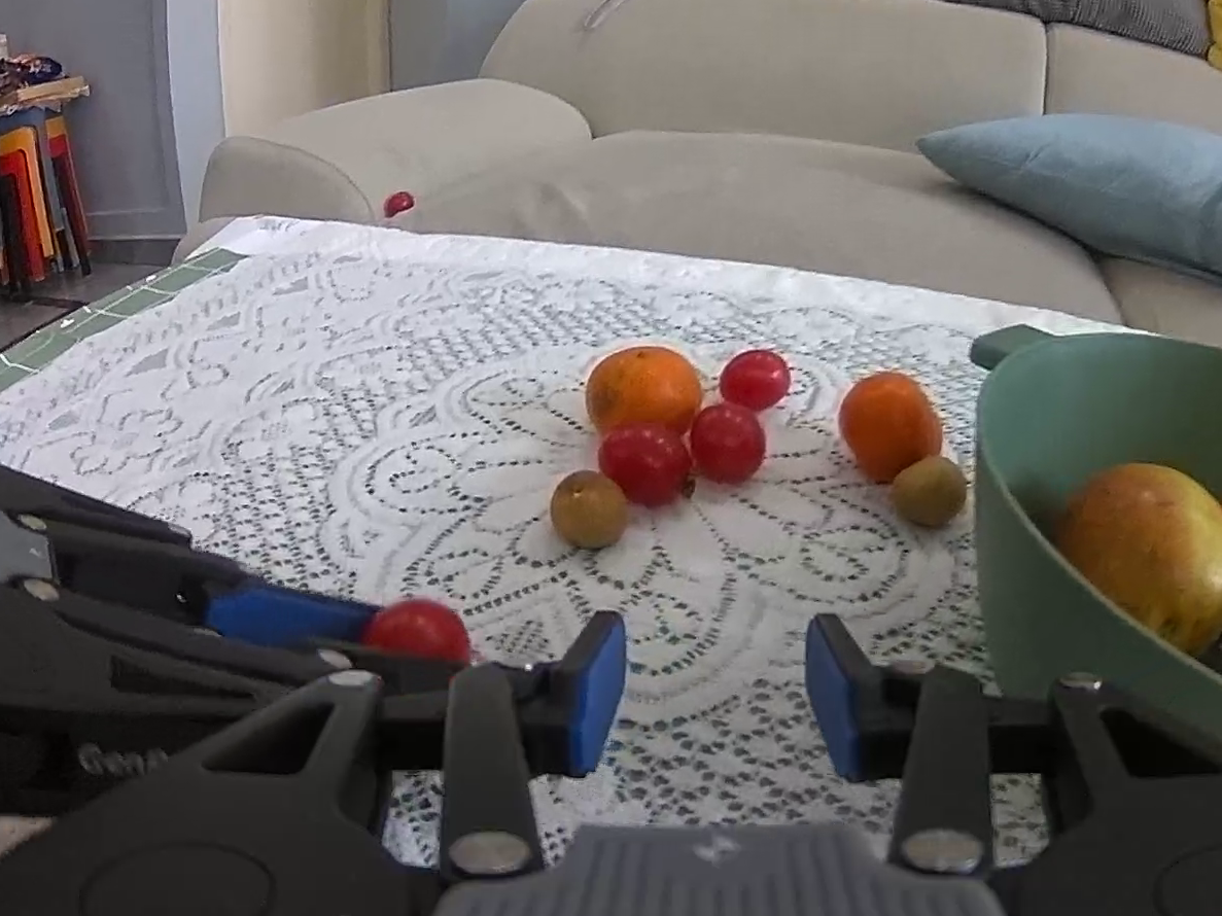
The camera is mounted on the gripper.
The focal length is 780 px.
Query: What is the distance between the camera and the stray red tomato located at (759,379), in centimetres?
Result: About 34.7cm
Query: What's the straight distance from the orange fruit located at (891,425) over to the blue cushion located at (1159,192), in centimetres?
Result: About 52.8cm
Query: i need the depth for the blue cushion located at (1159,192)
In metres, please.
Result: About 0.614m
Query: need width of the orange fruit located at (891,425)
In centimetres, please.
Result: About 3.7cm
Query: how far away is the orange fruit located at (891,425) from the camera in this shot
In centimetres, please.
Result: About 29.2cm
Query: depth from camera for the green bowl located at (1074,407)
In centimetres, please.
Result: About 23.9cm
